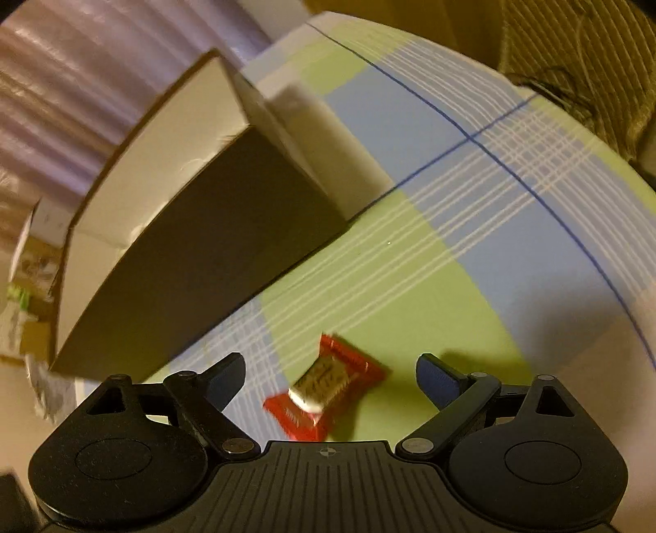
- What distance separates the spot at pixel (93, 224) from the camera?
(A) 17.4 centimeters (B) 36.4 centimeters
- (B) 36.4 centimeters
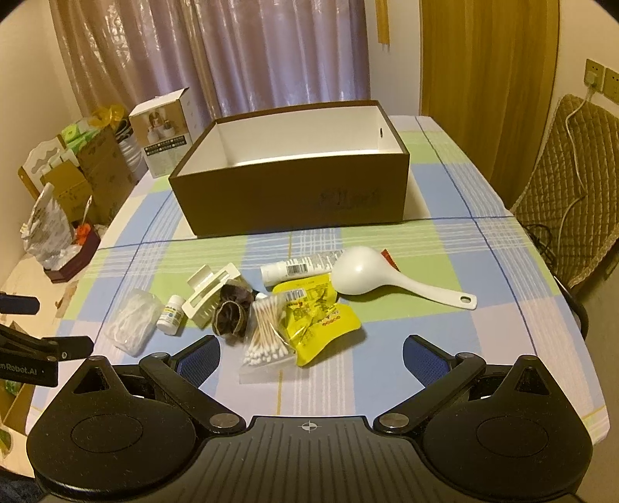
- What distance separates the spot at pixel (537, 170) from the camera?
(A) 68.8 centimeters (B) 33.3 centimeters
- (A) 68.8 centimeters
